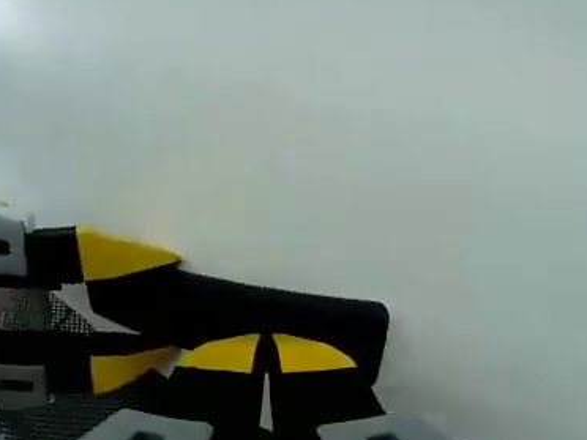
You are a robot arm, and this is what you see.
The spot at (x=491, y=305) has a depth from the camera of 5 inches.
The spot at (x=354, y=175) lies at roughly 5 inches from the camera.
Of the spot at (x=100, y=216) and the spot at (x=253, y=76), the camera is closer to the spot at (x=253, y=76).
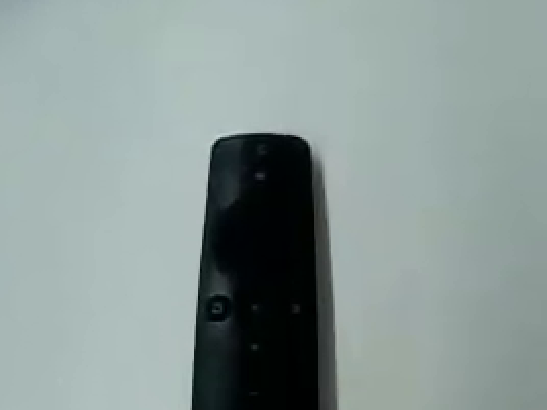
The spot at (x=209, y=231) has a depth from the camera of 5 inches.
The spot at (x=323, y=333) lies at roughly 5 inches from the camera.
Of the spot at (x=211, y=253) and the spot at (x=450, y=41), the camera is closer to the spot at (x=211, y=253).
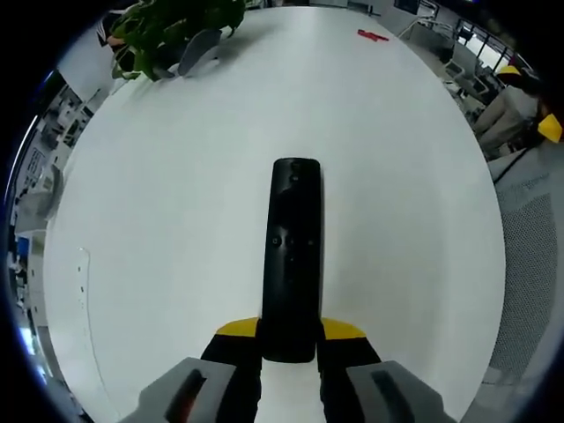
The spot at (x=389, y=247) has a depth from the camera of 5 inches.
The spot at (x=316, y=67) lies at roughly 8 inches from the camera.
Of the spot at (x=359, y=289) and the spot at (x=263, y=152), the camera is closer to the spot at (x=359, y=289).
